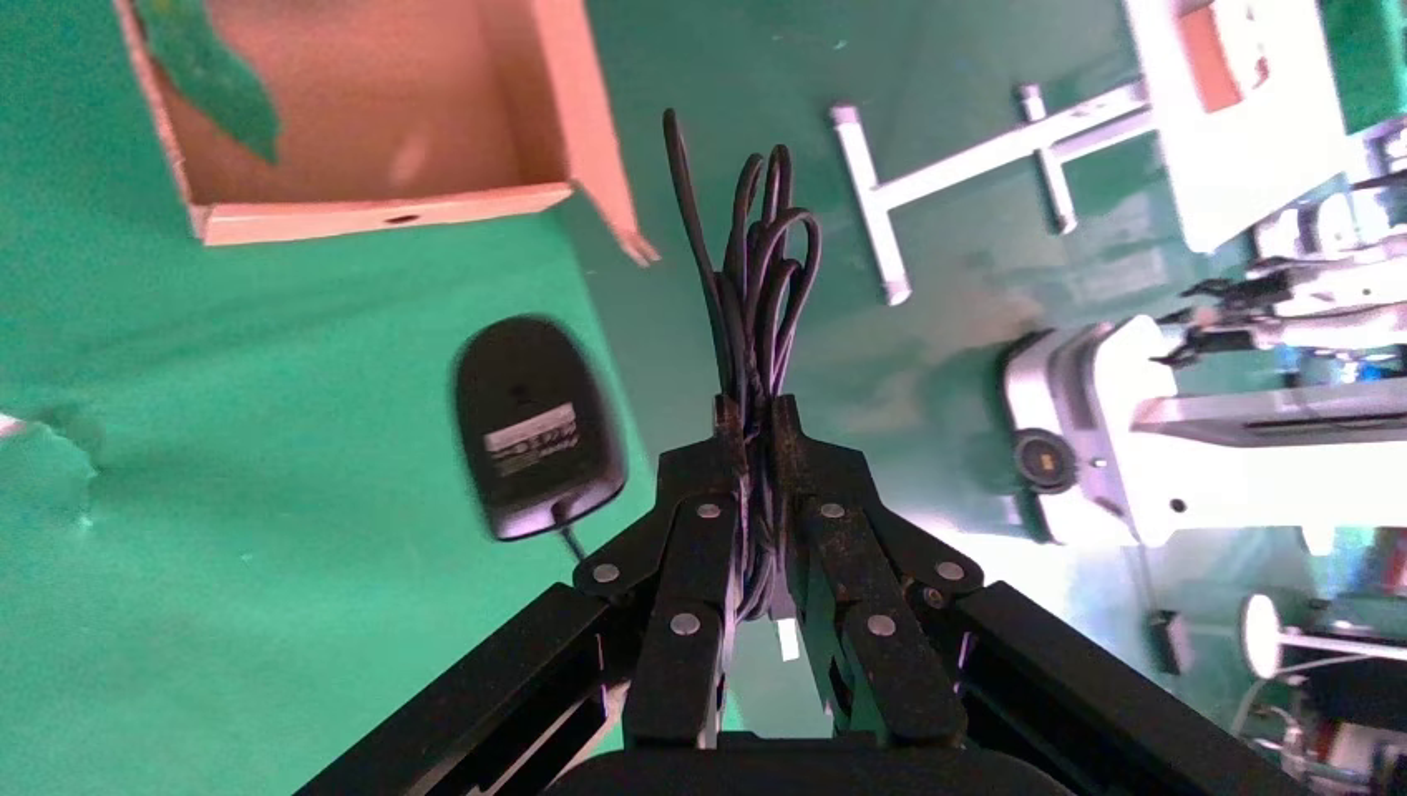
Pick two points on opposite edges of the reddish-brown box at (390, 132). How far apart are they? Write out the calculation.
True size ≈ 22.1 cm
Opposite edges: (156, 132), (614, 132)
Size in pixels = 614 − 156 = 458 px
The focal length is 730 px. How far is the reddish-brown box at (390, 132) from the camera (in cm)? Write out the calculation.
Distance = focal length × true size / size in pixels = 730 × 22.1 / 458 = 35.2 cm
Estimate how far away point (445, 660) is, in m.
0.369
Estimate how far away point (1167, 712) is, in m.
0.078
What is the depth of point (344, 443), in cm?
35.3
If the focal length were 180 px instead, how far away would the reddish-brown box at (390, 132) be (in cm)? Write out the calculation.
Distance = focal length × true size / size in pixels = 180 × 22.1 / 458 = 8.7 cm
